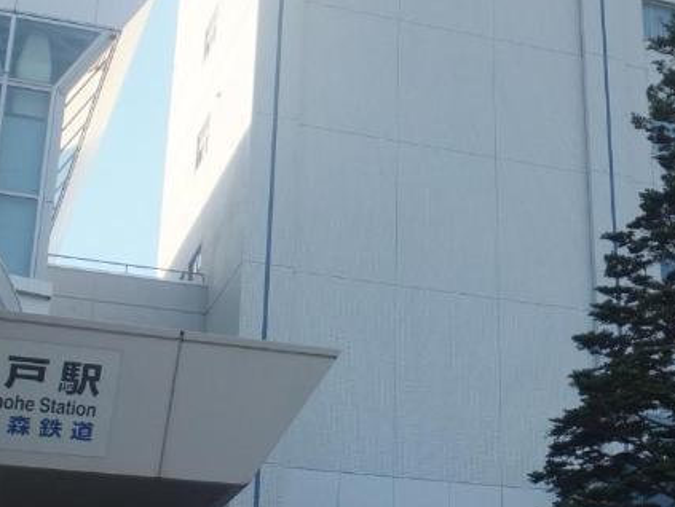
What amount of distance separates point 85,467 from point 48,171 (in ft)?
44.5

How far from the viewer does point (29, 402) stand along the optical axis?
12738 mm

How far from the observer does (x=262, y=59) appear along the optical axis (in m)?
26.6

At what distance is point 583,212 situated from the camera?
27.7 metres

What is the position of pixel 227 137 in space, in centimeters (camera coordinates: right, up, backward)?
(-215, 229, -2834)

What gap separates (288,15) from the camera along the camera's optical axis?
27.1 metres

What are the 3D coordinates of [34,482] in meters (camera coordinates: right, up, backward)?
(-2.67, -2.03, -13.03)

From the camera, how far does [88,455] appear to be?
41.9 feet

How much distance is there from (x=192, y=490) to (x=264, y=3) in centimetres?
1532

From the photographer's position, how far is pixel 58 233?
36.9 meters

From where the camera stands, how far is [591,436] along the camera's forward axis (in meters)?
17.7

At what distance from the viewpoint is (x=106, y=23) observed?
87.3 feet

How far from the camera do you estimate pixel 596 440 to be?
1769 centimetres

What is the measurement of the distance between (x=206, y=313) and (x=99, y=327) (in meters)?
15.3

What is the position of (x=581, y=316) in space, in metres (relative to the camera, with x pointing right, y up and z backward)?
(4.62, -1.20, -26.62)
